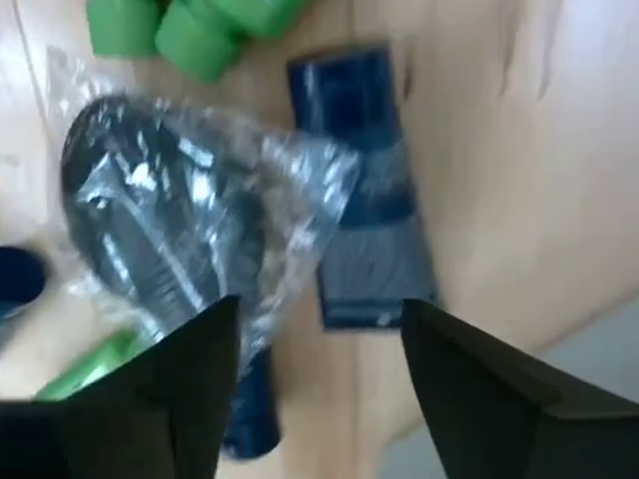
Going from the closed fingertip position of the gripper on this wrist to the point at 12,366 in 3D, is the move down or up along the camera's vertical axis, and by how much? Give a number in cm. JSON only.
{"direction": "down", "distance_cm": 5.3}

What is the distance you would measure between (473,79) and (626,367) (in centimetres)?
9.0

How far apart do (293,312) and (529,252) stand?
87mm

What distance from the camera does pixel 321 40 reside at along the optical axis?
5.25 inches

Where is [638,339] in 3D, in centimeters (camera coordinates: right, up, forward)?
(8.6, -2.7, 12.4)

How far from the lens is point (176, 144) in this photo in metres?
0.134

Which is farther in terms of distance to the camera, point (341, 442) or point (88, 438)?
point (341, 442)

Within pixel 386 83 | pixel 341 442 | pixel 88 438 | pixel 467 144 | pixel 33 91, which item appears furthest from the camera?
pixel 341 442

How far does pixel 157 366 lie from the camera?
67mm

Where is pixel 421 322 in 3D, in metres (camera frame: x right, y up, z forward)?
(0.022, -0.018, 0.095)

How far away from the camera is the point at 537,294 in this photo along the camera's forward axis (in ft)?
0.492

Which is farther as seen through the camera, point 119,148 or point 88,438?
point 119,148

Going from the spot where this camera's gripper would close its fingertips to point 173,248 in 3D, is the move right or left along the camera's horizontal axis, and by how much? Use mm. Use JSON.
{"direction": "left", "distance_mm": 50}

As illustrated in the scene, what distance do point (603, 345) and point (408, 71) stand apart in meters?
0.097

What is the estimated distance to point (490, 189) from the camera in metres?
0.140

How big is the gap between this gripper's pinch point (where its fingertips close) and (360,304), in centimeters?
5.0

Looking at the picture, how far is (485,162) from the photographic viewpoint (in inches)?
5.40

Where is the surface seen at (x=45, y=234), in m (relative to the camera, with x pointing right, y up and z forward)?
(-0.126, 0.002, 0.189)

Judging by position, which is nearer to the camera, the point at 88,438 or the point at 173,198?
the point at 88,438

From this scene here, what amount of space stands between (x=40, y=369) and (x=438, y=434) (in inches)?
9.03

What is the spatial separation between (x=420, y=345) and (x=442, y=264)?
6.1 cm

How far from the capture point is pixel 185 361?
2.73 inches

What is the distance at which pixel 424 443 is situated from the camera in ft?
0.606

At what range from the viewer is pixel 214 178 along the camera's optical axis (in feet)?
0.437

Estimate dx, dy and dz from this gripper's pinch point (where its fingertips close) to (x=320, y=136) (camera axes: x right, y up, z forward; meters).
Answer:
(-0.001, 0.048, 0.011)

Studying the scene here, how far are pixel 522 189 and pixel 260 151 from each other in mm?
81

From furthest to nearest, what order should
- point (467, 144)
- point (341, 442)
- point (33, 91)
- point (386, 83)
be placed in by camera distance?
point (341, 442) → point (33, 91) → point (467, 144) → point (386, 83)
